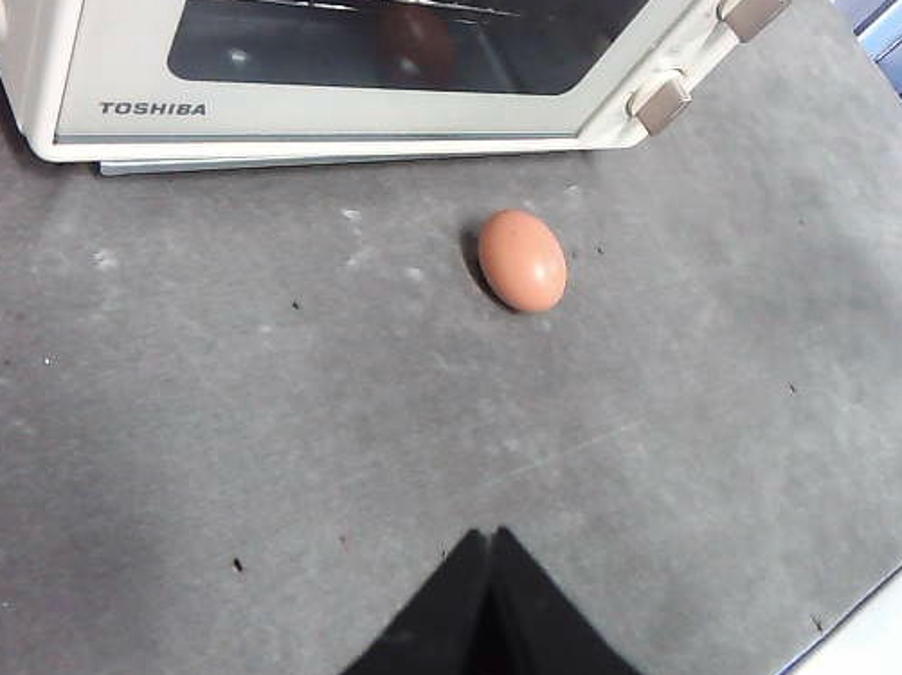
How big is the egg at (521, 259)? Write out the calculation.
Physical span ≈ 5.8 cm
Edge pixels: (498, 212), (547, 309)
Span in the image = √((547 − 498)² + (309 − 212)²) = 109 px
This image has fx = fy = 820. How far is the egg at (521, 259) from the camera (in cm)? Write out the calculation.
Depth = focal length × physical span ÷ span in the image = 820 × 5.8 ÷ 109 = 43.6 cm
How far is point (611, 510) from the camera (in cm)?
42.0
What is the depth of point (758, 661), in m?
0.422
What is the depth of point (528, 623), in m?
0.089
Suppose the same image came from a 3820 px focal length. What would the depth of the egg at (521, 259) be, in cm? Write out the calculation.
Depth = focal length × physical span ÷ span in the image = 3820 × 5.8 ÷ 109 = 203.3 cm
